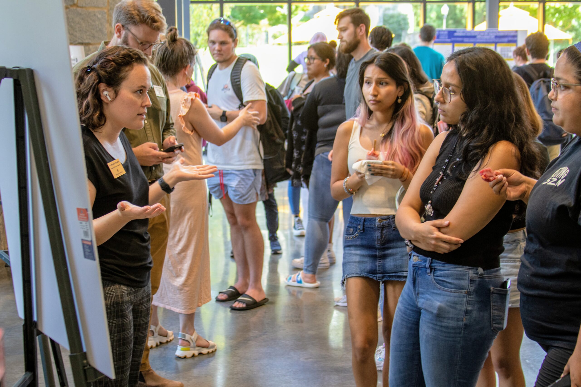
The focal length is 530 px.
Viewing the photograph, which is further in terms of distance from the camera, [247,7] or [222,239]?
[247,7]

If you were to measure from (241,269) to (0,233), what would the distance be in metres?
2.30

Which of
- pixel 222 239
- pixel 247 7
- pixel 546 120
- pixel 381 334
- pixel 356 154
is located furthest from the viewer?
pixel 247 7

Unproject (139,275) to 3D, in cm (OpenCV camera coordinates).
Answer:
(-52, 28, 182)

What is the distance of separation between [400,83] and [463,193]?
0.90 m

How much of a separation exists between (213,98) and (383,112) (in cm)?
179

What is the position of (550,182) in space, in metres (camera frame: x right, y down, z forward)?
(0.70, -0.03, 1.42)

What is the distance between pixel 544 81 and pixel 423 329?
3.92 meters

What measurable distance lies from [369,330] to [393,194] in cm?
59

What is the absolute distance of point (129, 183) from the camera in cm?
178

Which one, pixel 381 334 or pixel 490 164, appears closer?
pixel 490 164

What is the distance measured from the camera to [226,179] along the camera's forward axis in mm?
3754

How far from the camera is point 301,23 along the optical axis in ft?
41.5

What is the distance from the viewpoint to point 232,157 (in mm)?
3764

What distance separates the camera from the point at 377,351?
3.01m

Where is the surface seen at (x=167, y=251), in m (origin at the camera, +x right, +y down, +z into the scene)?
(-0.72, 0.34, 3.09)

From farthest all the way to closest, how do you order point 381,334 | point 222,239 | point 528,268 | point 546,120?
point 222,239 > point 546,120 > point 381,334 > point 528,268

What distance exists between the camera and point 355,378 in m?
2.22

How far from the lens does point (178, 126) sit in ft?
9.91

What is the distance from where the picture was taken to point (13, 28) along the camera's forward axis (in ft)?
3.96

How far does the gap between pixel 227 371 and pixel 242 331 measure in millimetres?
528

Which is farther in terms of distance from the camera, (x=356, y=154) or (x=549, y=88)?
(x=549, y=88)

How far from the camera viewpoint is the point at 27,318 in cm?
141
